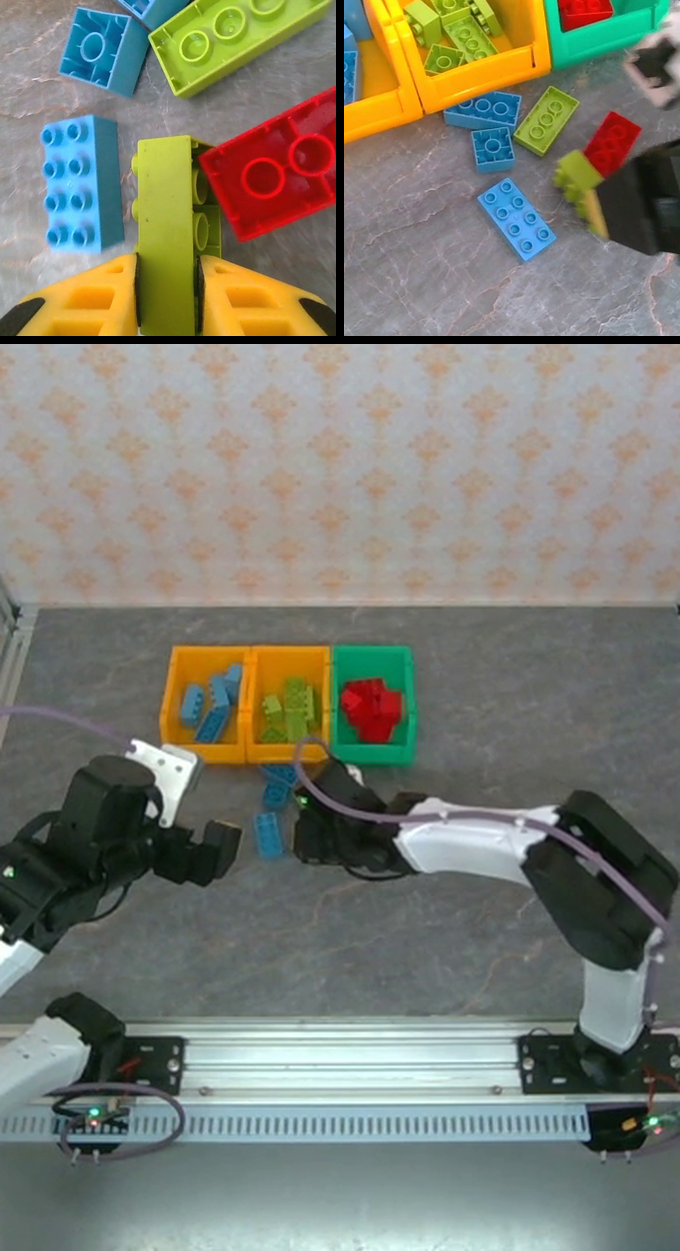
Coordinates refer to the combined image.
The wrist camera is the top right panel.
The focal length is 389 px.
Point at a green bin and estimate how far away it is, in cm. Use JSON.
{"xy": [595, 44], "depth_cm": 34.6}
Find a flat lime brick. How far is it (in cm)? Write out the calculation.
Location: (546, 119)
Opposite edges: (531, 110), (560, 130)
Apparent size = sqrt((560 - 531)^2 + (130 - 110)^2) = 35 px
True size ≈ 3.2 cm
Depth = focal length * true size / apparent size = 389 * 3.2 / 35 = 35.6 cm
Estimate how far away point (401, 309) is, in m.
0.299
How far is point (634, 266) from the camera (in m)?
0.312
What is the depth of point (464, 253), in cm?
31.5
